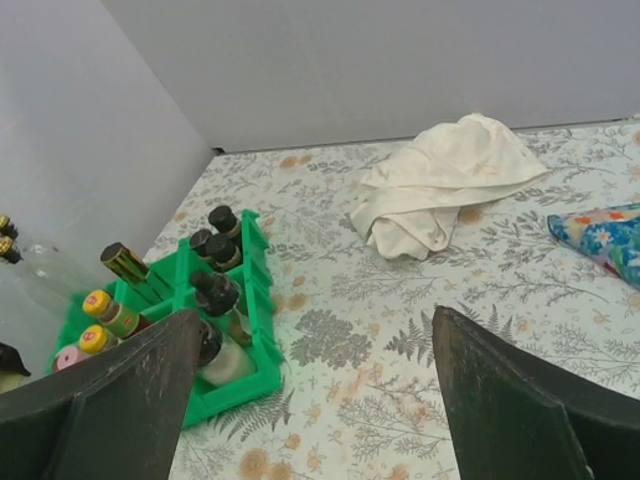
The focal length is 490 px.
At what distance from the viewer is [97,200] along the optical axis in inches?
37.28

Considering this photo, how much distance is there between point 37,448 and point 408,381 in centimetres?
54.4

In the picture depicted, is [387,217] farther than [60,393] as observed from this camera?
Yes

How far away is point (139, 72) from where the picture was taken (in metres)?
1.014

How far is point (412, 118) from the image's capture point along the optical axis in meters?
0.874

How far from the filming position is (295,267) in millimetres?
780

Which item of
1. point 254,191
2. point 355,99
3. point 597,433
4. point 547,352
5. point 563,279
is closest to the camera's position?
point 597,433

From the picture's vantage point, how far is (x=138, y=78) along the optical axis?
101.4 centimetres

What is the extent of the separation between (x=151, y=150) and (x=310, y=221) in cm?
43.3

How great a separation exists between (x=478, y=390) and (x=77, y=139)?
966mm

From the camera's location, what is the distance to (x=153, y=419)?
0.351ft

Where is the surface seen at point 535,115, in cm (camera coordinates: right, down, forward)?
(34.1, -19.6, 77.5)

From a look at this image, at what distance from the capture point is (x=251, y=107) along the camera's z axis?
1.015m

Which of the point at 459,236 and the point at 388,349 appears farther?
the point at 459,236

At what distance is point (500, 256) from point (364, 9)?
0.426 meters

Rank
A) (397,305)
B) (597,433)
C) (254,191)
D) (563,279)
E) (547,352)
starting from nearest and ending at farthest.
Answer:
(597,433) → (547,352) → (563,279) → (397,305) → (254,191)

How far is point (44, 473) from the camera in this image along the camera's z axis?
0.213 ft

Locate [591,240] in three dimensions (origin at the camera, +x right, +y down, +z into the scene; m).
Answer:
(0.313, 0.000, 0.560)

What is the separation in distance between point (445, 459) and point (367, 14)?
0.633m

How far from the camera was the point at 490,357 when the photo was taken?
0.100 meters

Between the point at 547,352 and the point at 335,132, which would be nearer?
the point at 547,352

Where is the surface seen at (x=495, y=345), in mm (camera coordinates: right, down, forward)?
(39, 24, 108)

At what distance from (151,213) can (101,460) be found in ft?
3.375
